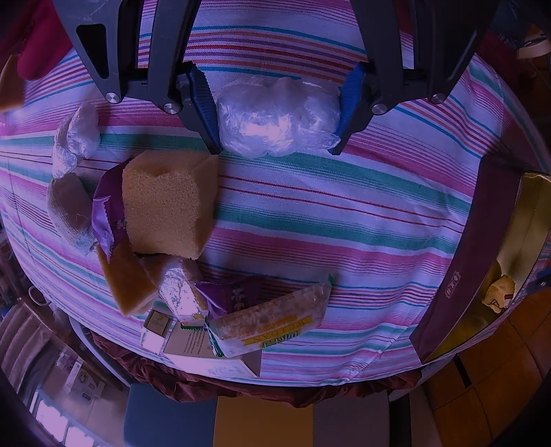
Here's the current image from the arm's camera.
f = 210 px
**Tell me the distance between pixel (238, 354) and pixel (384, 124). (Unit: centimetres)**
Approx. 21.1 cm

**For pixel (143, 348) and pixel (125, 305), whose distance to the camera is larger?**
Pixel (143, 348)

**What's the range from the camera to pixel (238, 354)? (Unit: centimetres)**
Approx. 14.7 cm

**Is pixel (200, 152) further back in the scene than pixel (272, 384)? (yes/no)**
No

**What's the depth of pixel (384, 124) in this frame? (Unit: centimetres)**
Approx. 12.1 cm

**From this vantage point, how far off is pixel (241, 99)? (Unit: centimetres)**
Approx. 8.8 cm

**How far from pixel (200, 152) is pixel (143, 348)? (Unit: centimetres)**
Approx. 36.5 cm

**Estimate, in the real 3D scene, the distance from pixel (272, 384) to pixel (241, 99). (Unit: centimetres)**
Approx. 42.1 cm

